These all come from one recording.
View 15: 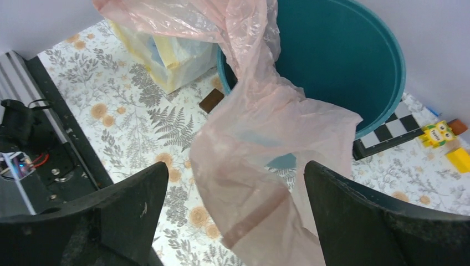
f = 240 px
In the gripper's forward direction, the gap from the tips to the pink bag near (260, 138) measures 5.6 cm.
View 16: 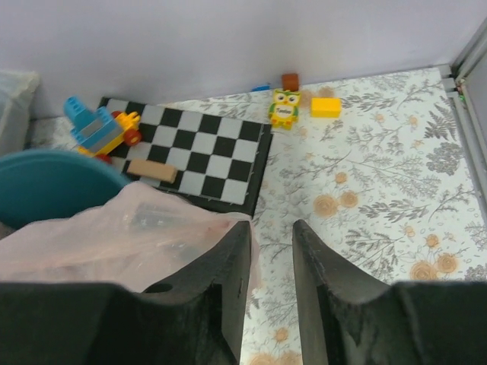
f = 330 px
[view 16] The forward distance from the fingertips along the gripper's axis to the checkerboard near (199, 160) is 29.8 cm.
